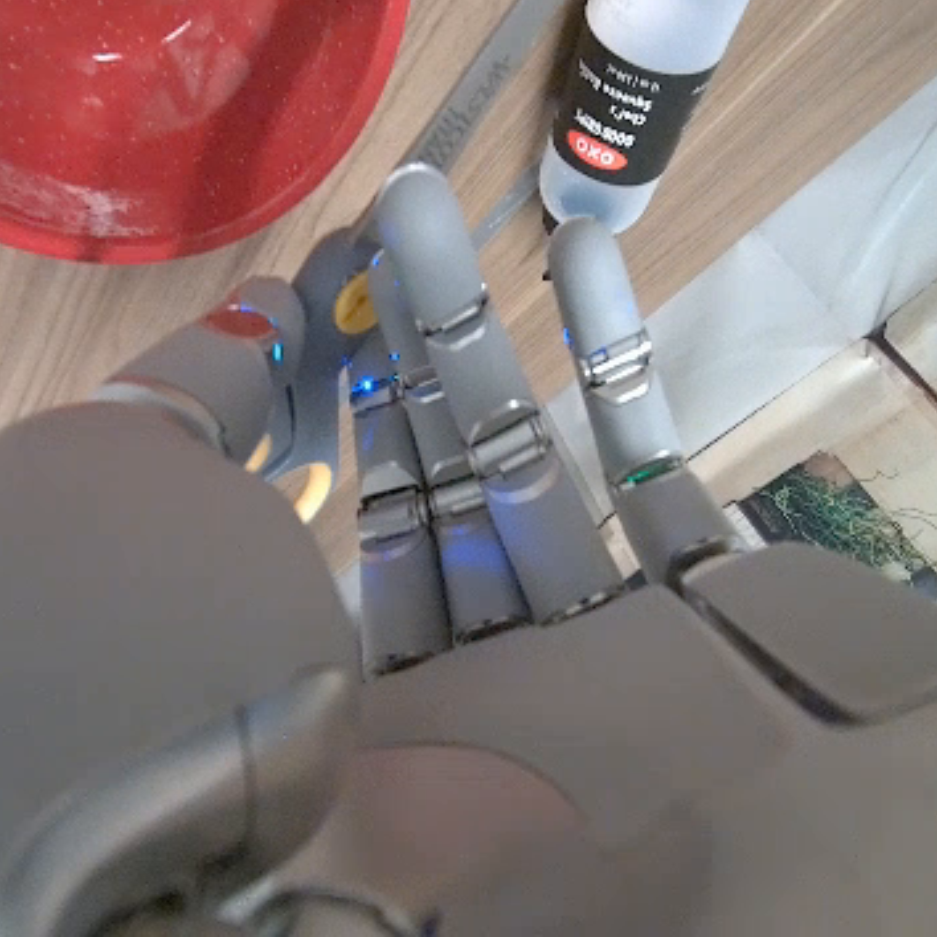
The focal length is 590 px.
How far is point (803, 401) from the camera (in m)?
0.482
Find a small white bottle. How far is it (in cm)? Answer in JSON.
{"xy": [660, 25], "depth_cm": 22.5}
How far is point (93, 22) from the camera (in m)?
0.179
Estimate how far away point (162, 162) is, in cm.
19.7
